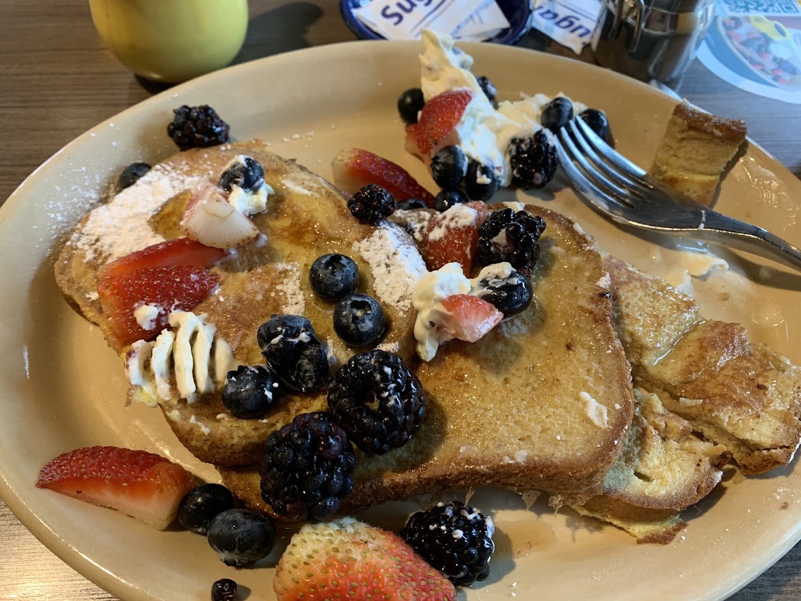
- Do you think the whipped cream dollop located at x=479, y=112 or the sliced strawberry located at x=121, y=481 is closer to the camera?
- The sliced strawberry
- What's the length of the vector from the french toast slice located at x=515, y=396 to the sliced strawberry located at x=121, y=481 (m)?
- Around 0.108 metres
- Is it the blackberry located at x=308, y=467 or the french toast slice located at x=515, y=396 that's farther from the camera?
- The french toast slice
